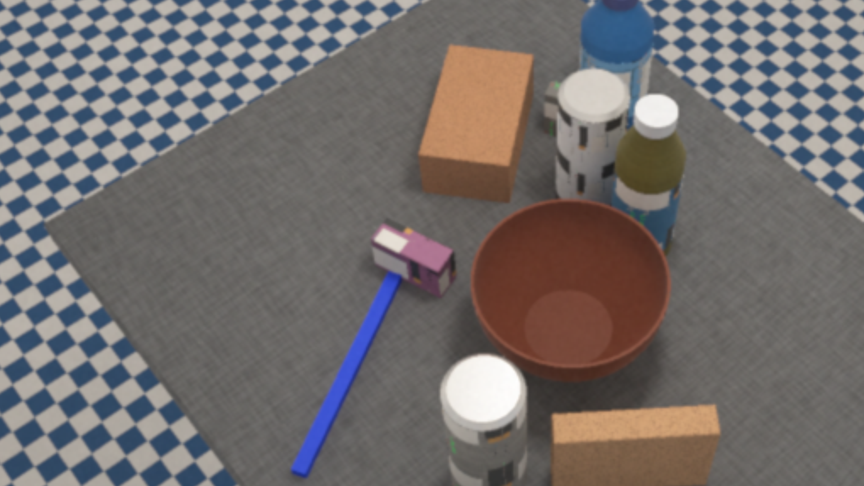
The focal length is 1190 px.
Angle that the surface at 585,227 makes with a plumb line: 19°
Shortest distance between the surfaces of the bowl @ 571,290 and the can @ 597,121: 3cm
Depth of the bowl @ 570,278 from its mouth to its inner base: 7cm
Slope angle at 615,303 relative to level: 41°
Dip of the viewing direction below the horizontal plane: 55°
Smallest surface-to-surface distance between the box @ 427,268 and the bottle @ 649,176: 13cm
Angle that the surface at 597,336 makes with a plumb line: 90°
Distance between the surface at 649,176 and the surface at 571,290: 13cm
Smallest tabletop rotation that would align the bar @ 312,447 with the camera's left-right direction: 68°
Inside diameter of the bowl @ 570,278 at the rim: 14cm
